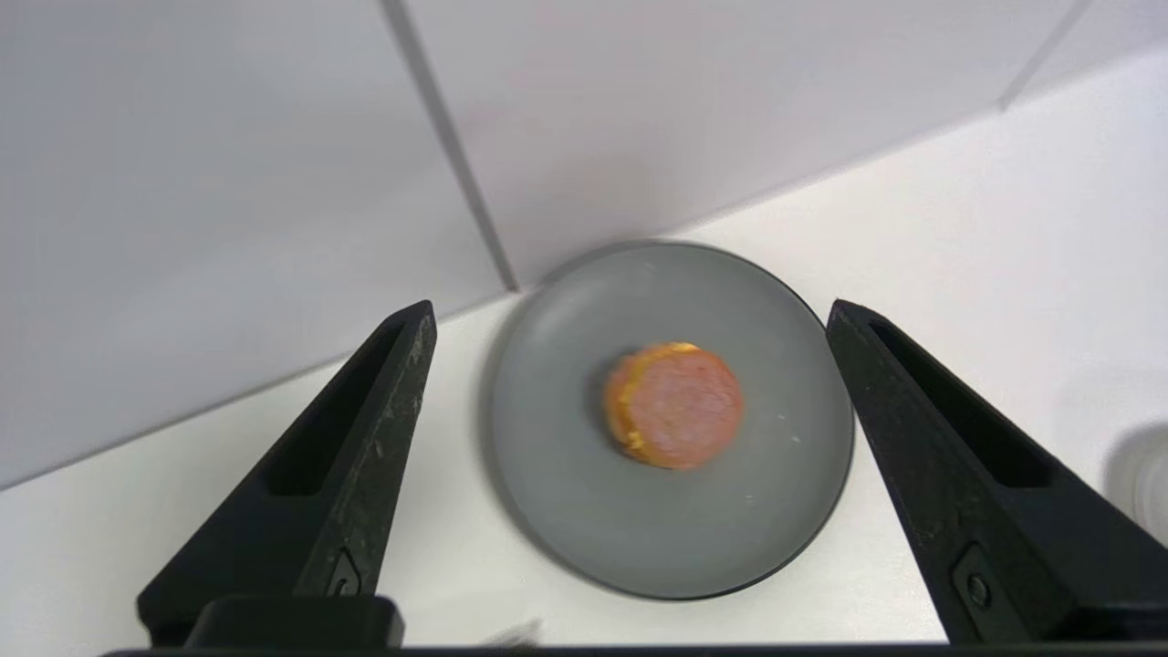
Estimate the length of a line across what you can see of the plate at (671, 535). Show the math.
Physical size: about 23.0 cm
Edge pixels: (666, 598), (672, 244)
Size in pixels = sqrt((672 - 666)^2 + (598 - 244)^2) = 354 px
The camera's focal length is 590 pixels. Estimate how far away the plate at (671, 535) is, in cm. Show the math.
Depth = focal length * physical size / size in pixels = 590 * 23.0 / 354 = 38.3 cm
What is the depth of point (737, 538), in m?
0.347
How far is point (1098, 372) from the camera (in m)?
0.375
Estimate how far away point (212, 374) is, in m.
0.383
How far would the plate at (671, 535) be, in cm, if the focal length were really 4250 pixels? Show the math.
Depth = focal length * physical size / size in pixels = 4250 * 23.0 / 354 = 276.1 cm
